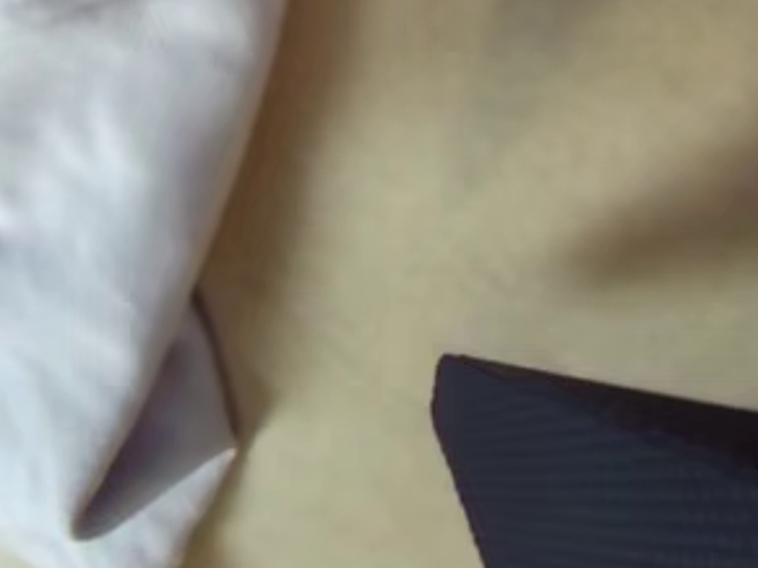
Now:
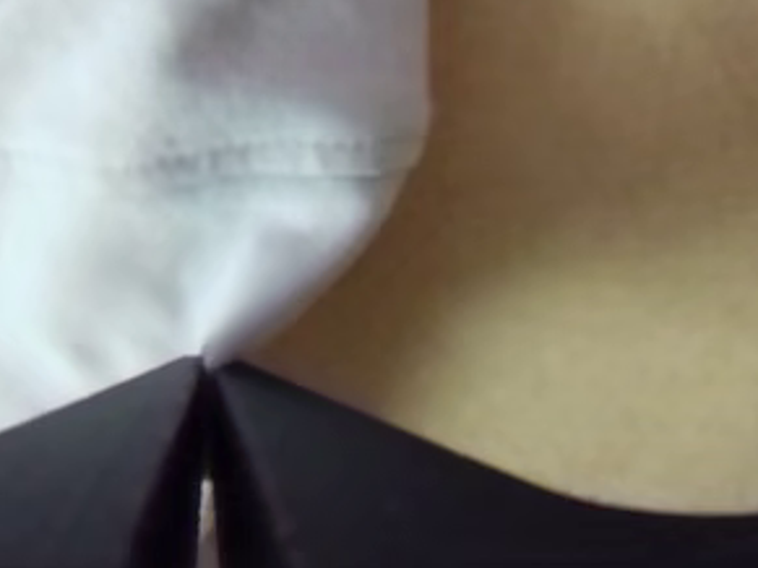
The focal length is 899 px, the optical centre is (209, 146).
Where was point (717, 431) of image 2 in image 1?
[675, 214]
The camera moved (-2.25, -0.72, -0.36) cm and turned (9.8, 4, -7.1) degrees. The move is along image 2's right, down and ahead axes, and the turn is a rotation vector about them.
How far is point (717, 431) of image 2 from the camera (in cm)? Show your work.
In image 1: (675, 214)
Lens distortion: too large to triangulate
Estimated depth ≈ 11.1 cm
